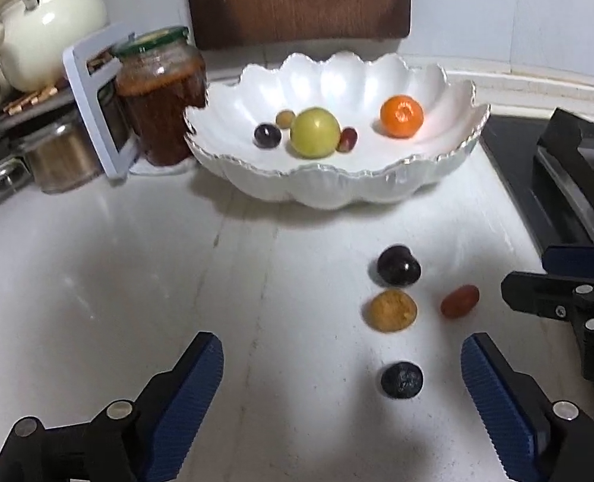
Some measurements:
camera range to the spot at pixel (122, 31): 36 centimeters
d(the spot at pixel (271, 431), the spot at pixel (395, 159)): 26 centimeters
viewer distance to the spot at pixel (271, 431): 18 centimeters
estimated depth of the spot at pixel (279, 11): 37 centimeters
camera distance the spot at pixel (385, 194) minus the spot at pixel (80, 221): -10 centimeters
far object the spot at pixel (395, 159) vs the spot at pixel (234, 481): the spot at pixel (395, 159)
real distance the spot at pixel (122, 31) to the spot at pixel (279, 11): 20 centimeters
